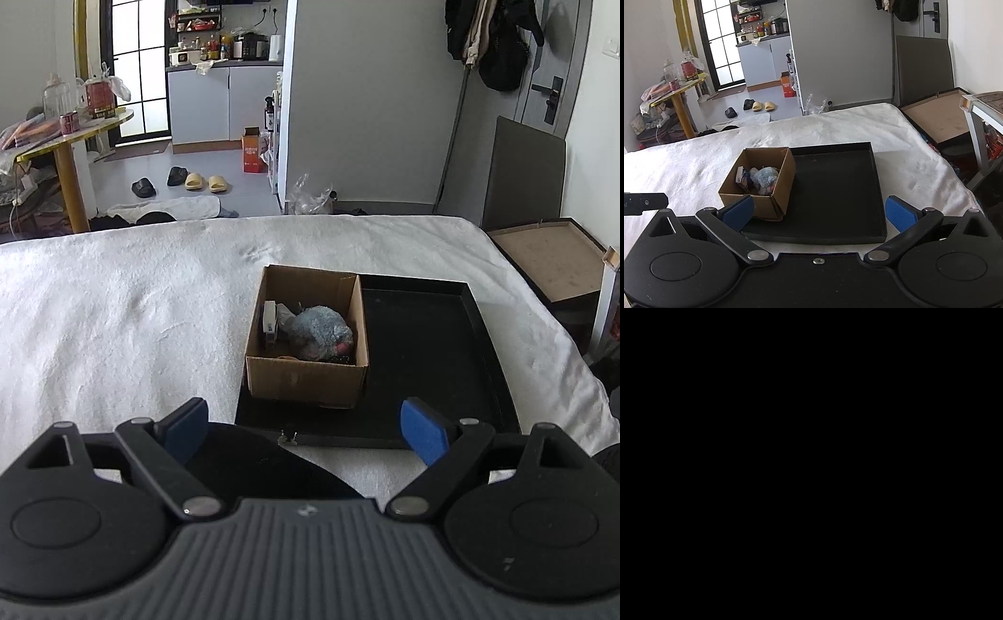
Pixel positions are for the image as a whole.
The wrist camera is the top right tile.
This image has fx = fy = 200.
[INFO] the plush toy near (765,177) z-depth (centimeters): 48.5
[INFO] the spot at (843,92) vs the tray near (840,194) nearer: tray near (840,194)
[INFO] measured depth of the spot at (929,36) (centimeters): 97.2
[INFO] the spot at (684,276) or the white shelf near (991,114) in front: spot at (684,276)
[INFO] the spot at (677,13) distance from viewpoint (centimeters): 204.0
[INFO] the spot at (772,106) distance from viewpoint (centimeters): 203.3
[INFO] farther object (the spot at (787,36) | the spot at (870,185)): spot at (787,36)
